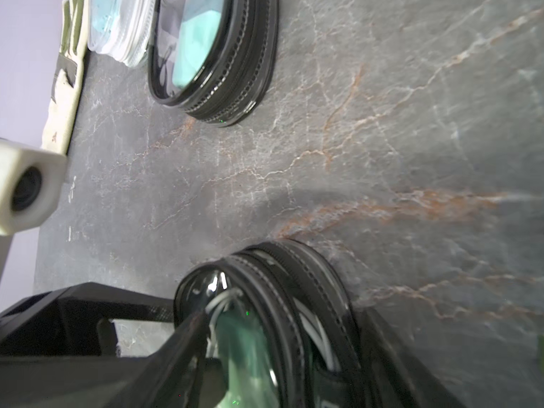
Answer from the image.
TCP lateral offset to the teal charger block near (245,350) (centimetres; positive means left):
1.5
